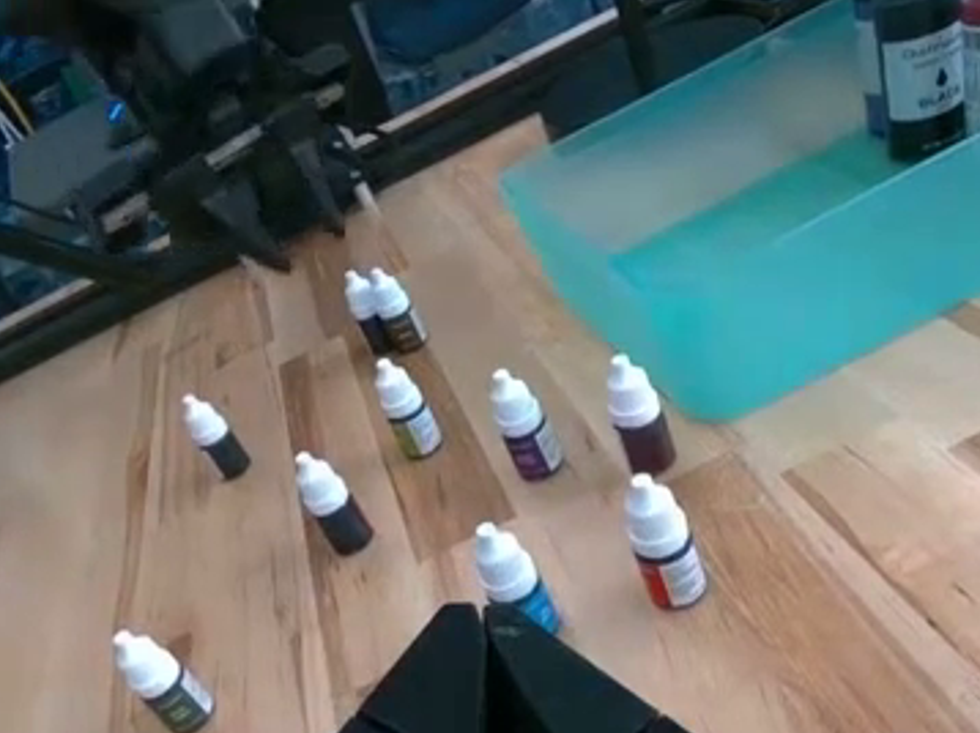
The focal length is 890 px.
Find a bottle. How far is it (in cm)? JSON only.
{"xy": [526, 430], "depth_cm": 35.0}
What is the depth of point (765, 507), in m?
0.304
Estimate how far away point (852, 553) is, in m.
0.276
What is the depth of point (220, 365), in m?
0.588
